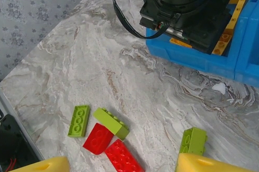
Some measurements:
### Compared to 0.01 m, is the lime brick at [110, 122] wider?
(a) Yes
(b) No
a

### Estimate how far from the lens the red brick at [97, 138] is.
(a) 0.345 m
(b) 0.190 m
(c) 0.105 m
a

### Can u tell how long the lime brick at [110, 122] is
(a) 0.105 m
(b) 0.069 m
b

### Not the pixel distance, the real one: how far is the red brick at [97, 138] from the table at [109, 65]?
(a) 0.082 m
(b) 0.366 m
(c) 0.775 m
(d) 0.173 m
d

### Which is the far one, the table at [109, 65] or the lime brick at [110, 122]?
(a) the lime brick
(b) the table
b

